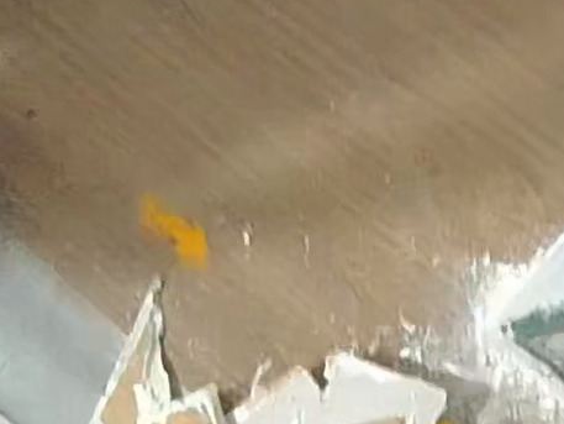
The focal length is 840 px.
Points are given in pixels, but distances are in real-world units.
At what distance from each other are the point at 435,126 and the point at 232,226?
1.001 ft

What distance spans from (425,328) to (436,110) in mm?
293

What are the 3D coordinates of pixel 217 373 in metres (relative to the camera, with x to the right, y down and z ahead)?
(-0.084, 0.214, 1.099)

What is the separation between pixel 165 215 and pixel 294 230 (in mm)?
179

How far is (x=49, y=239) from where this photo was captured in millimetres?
1171

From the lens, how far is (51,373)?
3.687 feet

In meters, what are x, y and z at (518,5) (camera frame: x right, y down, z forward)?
(0.330, -0.284, 1.176)

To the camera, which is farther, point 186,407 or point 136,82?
point 136,82

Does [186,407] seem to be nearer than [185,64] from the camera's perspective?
Yes

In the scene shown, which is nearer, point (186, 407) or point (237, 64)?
point (186, 407)

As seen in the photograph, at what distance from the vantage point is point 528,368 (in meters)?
1.039

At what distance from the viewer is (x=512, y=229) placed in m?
1.090

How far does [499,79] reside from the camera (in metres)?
1.147

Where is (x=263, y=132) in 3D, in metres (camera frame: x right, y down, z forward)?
(-0.024, -0.108, 1.173)

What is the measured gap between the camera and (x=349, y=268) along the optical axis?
1112mm

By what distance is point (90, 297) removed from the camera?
3.742 feet

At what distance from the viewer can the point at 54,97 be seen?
1223 mm

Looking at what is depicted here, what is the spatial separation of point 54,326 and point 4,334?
0.074 meters

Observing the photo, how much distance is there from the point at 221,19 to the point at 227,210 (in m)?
0.283

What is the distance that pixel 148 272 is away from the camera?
1141mm

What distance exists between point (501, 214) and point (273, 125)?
334 mm
